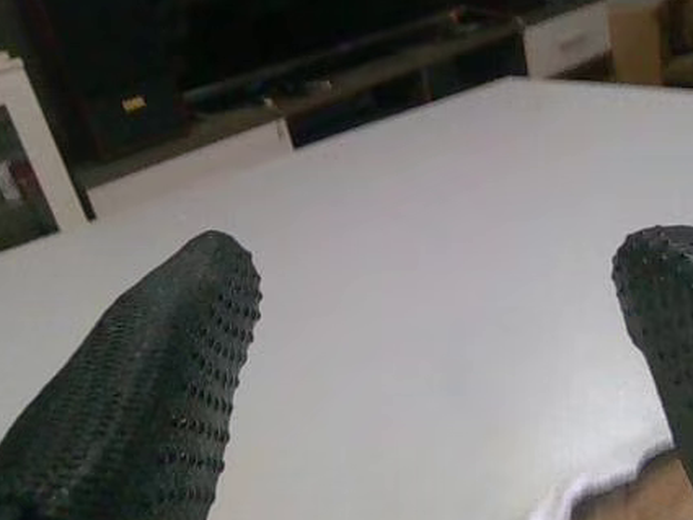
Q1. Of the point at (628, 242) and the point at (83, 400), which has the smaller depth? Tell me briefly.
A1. The point at (83, 400) is nearer the lens.

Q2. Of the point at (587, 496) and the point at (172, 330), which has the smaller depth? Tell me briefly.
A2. The point at (172, 330) is nearer the lens.

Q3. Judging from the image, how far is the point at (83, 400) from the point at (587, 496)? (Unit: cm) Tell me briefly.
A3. Estimated: 17.7 centimeters.

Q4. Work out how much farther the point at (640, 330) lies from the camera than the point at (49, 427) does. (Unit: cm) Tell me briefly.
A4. Depth difference is 3.3 centimeters.

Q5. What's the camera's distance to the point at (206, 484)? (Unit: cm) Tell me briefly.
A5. The camera is 8.4 centimeters from the point at (206, 484).

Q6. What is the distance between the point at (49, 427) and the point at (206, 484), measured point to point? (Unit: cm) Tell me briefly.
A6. My estimate is 2.5 centimeters.

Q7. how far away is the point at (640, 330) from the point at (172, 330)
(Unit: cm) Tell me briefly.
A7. Straight line: 6.6 centimeters.

